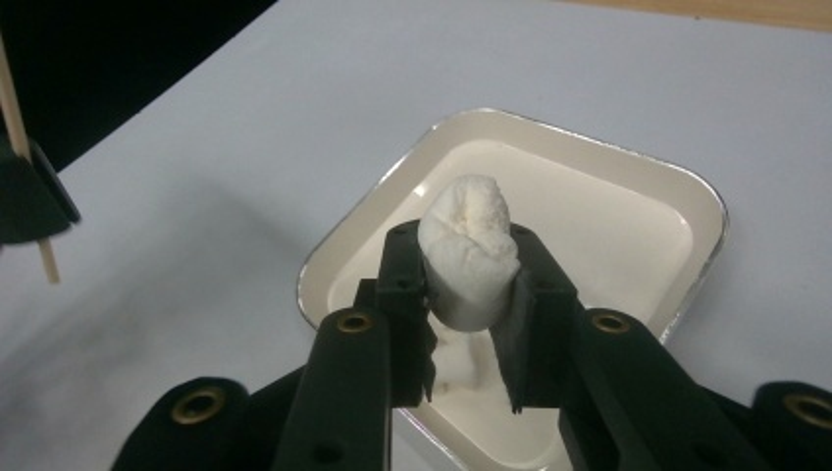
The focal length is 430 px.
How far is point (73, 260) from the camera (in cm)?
31.3
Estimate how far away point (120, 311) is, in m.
0.265
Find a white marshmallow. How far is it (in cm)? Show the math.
Pixel: (469, 244)
Endpoints: (424, 262), (515, 245)
Size in pixels = sqrt((515 - 424)**2 + (262 - 245)**2) = 93 px
Actual size ~ 2.0 cm
Depth = focal length * actual size / size in pixels = 430 * 2.0 / 93 = 9.2 cm
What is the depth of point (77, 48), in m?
0.537
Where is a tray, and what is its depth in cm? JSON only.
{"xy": [628, 197], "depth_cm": 19.9}
